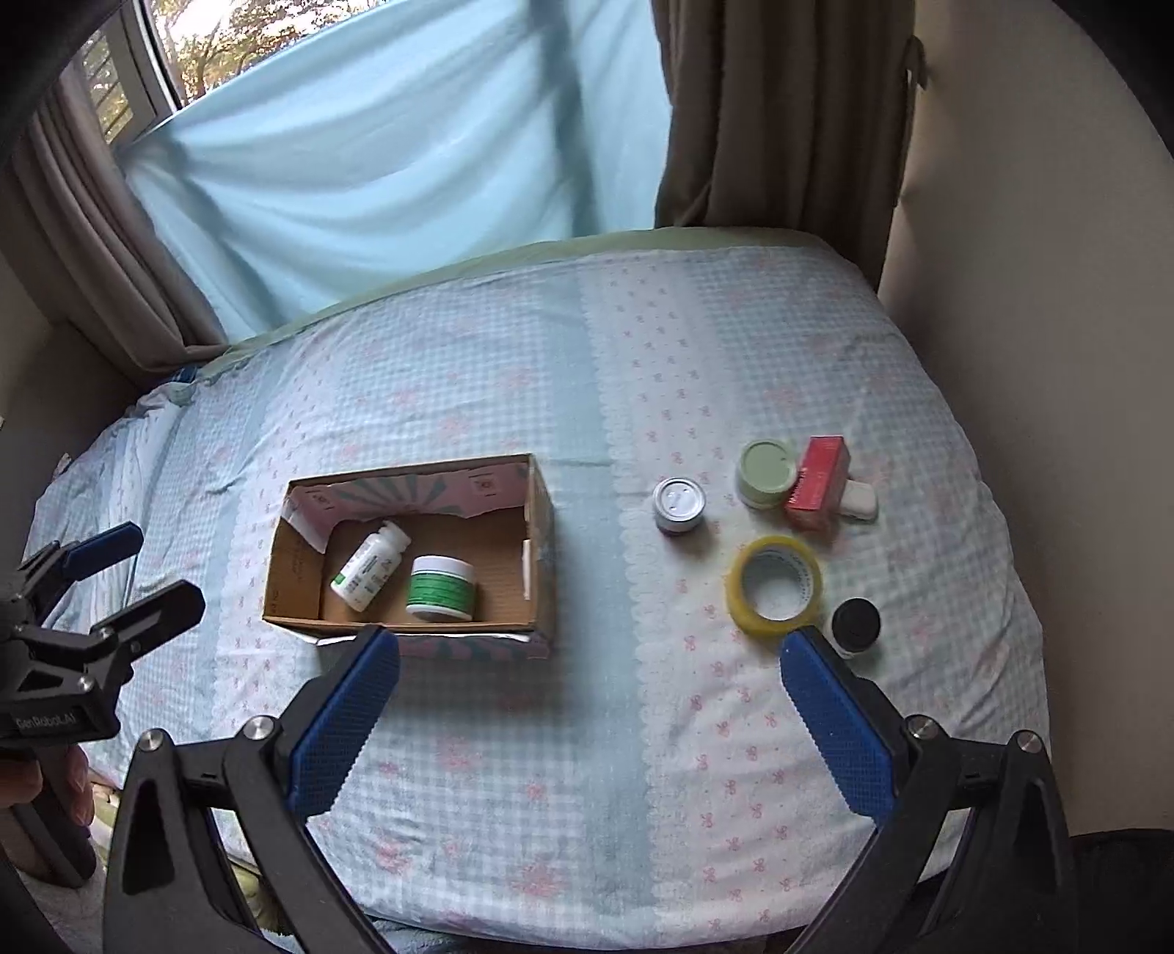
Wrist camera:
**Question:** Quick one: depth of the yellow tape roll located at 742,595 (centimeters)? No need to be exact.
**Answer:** 40 centimeters

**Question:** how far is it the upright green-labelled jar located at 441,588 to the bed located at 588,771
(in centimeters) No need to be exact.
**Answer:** 23 centimeters

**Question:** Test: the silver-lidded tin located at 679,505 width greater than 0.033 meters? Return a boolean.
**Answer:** true

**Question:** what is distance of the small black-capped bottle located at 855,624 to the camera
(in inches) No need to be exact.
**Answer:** 14 inches

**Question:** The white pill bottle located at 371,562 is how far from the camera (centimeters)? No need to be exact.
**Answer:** 46 centimeters

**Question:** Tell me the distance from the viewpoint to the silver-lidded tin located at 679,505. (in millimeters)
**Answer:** 454 millimeters

